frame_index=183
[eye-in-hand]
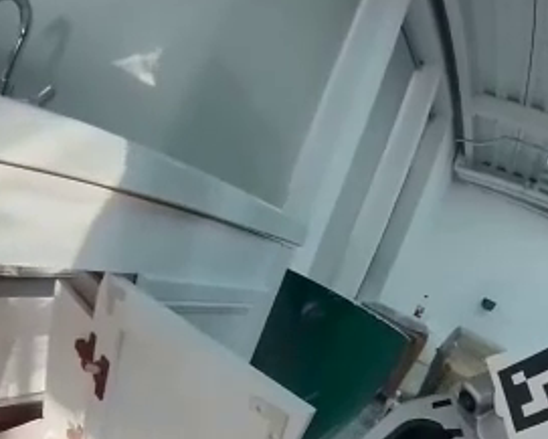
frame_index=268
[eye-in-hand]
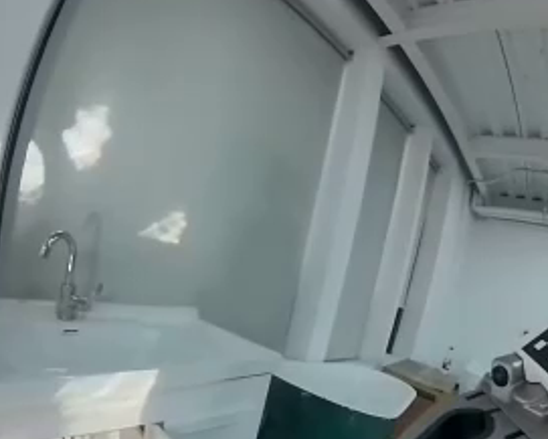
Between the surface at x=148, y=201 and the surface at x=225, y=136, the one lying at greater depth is the surface at x=225, y=136.
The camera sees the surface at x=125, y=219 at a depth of 1.08 metres.
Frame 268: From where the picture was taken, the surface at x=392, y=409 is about 1.09 metres away.
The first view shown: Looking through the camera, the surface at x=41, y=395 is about 0.61 metres away.
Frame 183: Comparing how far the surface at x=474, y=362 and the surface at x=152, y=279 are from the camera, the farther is the surface at x=474, y=362.
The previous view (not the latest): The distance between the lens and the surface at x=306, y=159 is 1.63 metres.
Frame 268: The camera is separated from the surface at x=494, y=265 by 3.59 metres.
